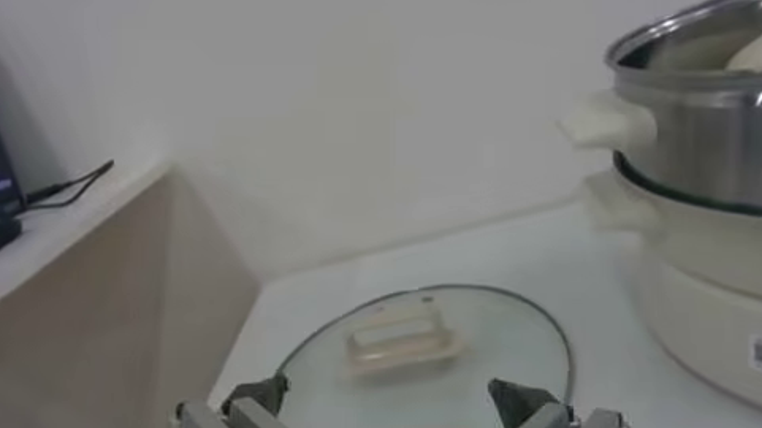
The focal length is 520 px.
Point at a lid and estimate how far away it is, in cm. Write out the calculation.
Pixel: (390, 373)
Edge pixels: (287, 360), (571, 360)
Size in the image = 571 − 287 = 284 px
Physical size ≈ 27.8 cm
Depth = focal length × physical size ÷ size in the image = 520 × 27.8 ÷ 284 = 50.9 cm
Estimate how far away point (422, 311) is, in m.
0.45
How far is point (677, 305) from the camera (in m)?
0.36
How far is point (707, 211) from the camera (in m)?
0.29
